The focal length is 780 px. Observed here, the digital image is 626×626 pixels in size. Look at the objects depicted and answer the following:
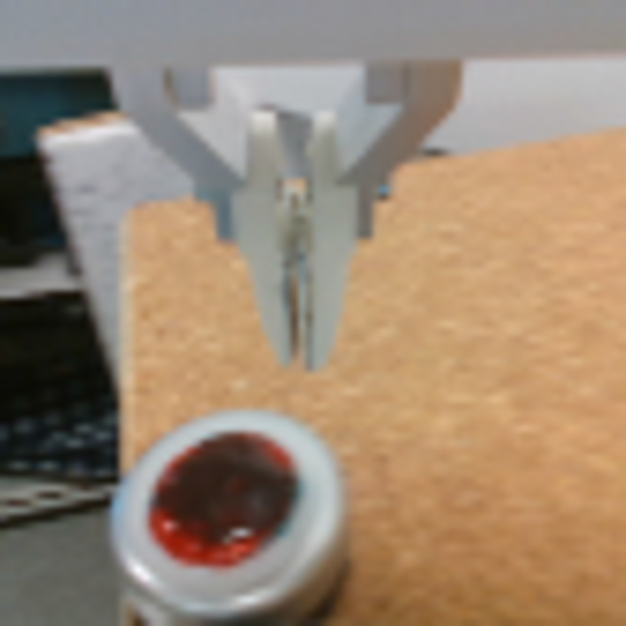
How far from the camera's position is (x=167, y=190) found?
100.2cm

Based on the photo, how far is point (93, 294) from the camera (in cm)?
106.6

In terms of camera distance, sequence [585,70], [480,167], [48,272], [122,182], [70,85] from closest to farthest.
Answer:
[480,167] < [585,70] < [122,182] < [70,85] < [48,272]

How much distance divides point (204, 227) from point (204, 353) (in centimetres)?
8.6

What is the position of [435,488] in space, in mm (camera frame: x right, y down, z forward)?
(39, 60, 268)

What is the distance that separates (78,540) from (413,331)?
1529mm

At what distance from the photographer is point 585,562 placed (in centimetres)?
24.6

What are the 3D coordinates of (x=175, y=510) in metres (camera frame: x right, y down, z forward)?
(-0.041, 0.056, 0.222)

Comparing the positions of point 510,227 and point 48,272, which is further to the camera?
point 48,272

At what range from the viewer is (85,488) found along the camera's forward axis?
5.618 ft

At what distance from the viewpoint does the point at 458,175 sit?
1.320 feet

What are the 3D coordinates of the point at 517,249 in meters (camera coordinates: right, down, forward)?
(0.090, -0.029, 0.357)

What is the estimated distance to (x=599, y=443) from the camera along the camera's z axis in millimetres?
277

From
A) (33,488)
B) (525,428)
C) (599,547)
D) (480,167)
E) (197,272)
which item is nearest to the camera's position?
(599,547)

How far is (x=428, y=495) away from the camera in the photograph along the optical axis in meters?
0.267

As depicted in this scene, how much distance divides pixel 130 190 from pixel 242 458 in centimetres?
80.7

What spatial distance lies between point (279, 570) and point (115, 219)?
2.802 feet

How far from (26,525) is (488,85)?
1.362m

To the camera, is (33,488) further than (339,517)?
Yes

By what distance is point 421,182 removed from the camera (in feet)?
1.313

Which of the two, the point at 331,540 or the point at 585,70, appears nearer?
the point at 331,540

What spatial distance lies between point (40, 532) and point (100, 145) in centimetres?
105.7

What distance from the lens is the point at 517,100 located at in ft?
2.879
